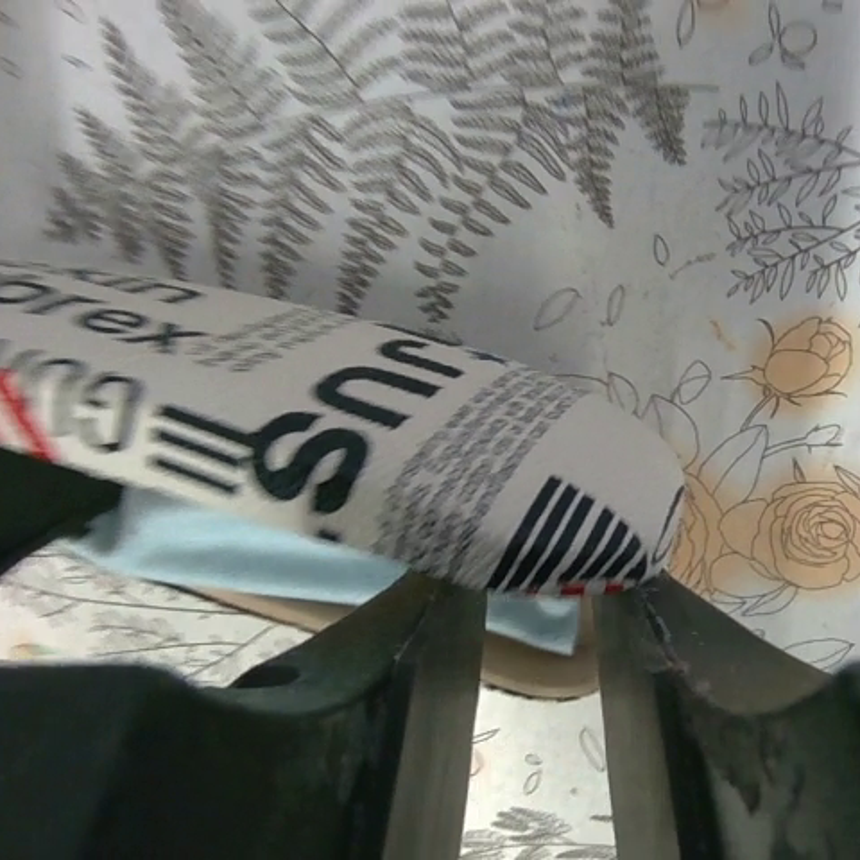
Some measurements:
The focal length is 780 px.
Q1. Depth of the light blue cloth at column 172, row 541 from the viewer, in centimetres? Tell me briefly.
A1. Close to 18.4 centimeters.

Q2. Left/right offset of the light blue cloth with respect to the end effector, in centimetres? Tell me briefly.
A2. Should be 8.7 centimeters left.

